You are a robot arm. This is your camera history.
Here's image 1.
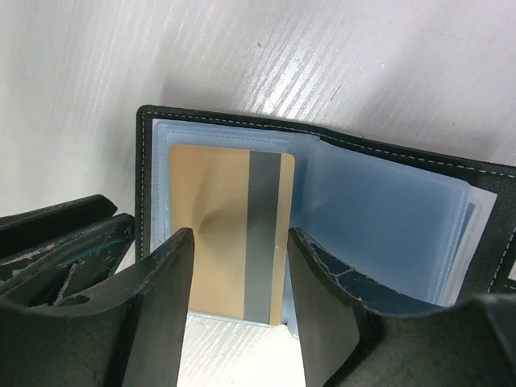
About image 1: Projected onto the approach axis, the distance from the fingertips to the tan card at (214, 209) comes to eleven millimetres.
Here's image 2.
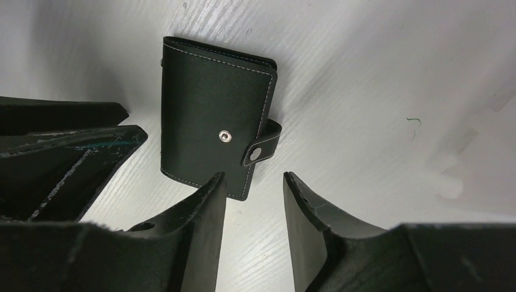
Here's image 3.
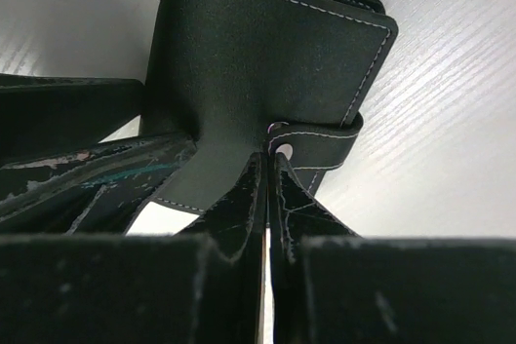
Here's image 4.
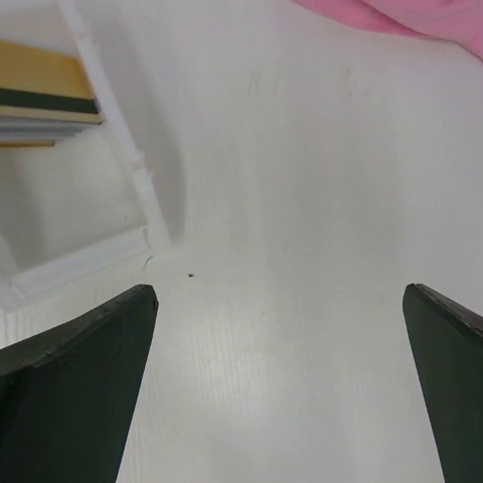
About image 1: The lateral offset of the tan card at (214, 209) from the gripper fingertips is eleven millimetres left.
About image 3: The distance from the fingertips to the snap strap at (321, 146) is twenty-one millimetres.
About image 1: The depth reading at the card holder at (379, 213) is one hundred twenty-seven millimetres.
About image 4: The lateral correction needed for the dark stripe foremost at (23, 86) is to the left.
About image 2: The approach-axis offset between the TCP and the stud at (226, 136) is thirty-nine millimetres.
